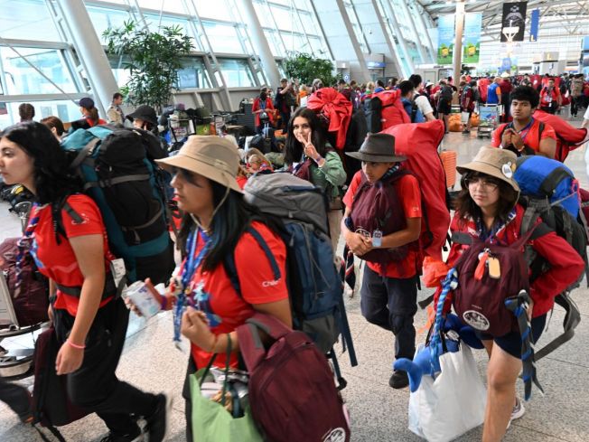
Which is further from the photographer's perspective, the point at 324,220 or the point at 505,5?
the point at 505,5

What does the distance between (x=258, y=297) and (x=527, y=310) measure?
104cm

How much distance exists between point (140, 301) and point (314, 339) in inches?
24.6

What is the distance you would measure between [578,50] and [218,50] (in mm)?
56400

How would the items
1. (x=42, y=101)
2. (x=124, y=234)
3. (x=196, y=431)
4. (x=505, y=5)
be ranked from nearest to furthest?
(x=196, y=431) < (x=124, y=234) < (x=42, y=101) < (x=505, y=5)

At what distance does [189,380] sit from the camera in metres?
1.49

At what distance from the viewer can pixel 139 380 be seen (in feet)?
9.44

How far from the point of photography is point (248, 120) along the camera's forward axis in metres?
12.4

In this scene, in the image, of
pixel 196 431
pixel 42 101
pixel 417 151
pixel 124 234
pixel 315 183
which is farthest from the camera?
pixel 42 101

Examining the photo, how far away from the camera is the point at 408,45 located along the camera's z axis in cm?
3680

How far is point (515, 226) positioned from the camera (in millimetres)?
1801

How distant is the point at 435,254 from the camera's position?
2.53 meters

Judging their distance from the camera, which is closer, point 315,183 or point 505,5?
point 315,183

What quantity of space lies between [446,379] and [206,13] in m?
17.2

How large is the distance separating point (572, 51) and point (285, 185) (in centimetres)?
6698

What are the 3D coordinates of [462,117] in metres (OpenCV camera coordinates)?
(5.89, -3.63, 15.54)

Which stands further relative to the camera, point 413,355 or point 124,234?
point 413,355

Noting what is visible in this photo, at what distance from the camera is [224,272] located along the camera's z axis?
1394 millimetres

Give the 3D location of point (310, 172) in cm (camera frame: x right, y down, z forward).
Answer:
(12, -36, 324)

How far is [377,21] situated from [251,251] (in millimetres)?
29958

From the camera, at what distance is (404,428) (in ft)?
7.65

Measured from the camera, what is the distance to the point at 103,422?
98.1 inches

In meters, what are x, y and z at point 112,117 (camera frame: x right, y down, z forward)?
(-3.15, -1.80, 7.67)
